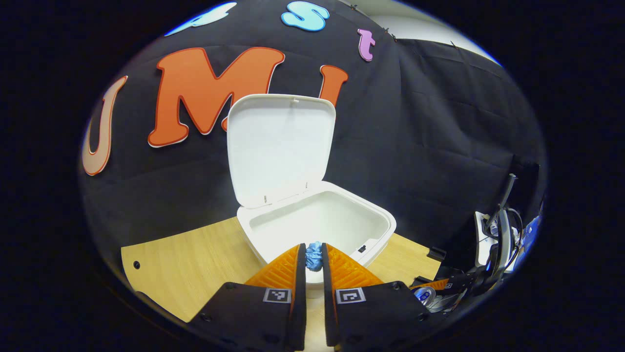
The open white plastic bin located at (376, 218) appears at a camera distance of 24 centimeters.
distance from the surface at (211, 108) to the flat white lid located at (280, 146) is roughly 28 centimeters
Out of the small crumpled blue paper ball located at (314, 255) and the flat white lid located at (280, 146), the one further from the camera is the flat white lid.
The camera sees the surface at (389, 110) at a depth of 59 centimeters.
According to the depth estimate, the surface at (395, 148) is 63 centimeters from the camera.
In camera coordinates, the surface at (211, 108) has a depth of 31 centimeters.
